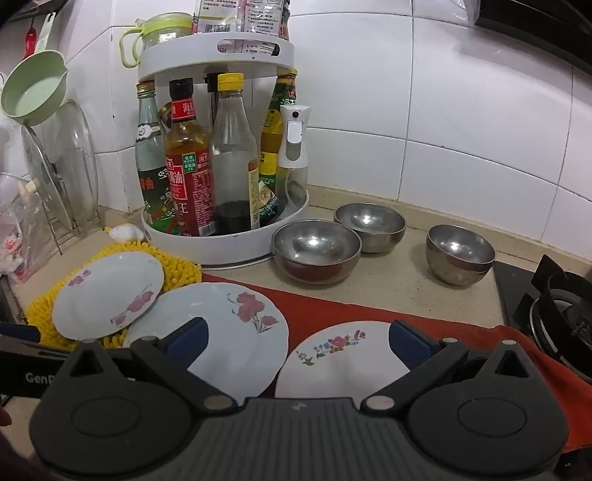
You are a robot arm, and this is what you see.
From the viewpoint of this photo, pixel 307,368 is 231 mm away.
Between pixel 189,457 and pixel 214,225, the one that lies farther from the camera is pixel 214,225.
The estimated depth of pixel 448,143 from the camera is 431 mm.
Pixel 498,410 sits 42 mm from the camera.
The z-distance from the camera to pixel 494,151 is 394 mm.
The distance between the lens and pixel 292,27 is 448 mm.
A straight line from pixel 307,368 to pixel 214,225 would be 242 mm long.
